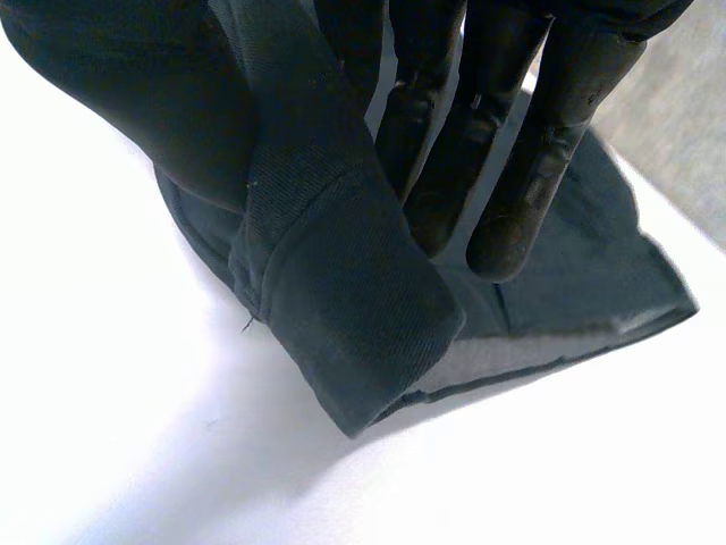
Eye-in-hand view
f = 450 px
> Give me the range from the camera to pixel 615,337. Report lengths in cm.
31.4 centimetres
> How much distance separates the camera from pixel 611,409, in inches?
10.5 inches
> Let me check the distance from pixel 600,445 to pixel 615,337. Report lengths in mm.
97 millimetres
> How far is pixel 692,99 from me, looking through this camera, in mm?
529 millimetres
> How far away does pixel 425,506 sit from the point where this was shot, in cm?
18.3 centimetres
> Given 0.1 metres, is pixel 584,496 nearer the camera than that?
no
